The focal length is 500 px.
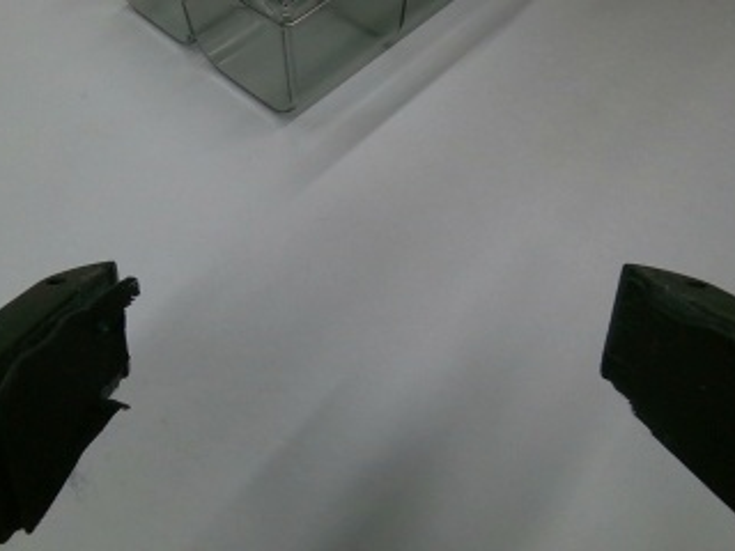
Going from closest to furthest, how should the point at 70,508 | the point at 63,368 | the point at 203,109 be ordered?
the point at 63,368 → the point at 70,508 → the point at 203,109

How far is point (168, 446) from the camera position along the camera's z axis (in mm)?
136

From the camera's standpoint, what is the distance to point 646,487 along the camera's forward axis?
0.139 m

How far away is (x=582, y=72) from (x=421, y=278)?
12.1 centimetres

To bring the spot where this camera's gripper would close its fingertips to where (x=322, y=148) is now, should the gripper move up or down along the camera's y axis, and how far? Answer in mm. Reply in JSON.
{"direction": "up", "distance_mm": 56}

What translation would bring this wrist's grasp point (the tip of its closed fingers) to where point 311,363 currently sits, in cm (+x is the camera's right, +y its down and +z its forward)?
(-1.8, 1.9, 3.6)

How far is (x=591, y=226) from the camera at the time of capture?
0.178 m

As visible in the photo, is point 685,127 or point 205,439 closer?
point 205,439

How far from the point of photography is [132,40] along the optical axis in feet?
0.701

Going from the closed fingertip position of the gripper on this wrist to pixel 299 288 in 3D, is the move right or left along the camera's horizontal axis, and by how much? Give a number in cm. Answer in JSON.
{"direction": "left", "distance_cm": 2.3}

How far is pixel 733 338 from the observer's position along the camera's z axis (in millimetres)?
71

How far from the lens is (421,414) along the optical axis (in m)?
0.145

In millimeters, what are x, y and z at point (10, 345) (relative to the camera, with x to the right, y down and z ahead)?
(-46, 9, 61)

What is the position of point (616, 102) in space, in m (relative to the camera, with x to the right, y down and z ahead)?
(0.099, -0.069, 0.206)

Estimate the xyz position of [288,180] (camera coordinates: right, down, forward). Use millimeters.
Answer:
(-29, -35, 181)

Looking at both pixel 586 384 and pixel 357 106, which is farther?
pixel 357 106

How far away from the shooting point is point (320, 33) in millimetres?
169

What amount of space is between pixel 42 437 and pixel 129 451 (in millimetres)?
79

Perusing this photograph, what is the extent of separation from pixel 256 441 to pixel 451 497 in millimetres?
55

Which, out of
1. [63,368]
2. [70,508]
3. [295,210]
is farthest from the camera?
[295,210]

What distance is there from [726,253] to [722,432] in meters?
0.127

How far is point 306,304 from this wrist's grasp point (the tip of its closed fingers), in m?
0.049

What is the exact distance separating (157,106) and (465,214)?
0.425ft

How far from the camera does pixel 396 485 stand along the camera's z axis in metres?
0.135

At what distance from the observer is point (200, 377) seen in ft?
0.479

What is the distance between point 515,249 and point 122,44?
0.188 m

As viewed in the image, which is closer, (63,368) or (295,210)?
(63,368)
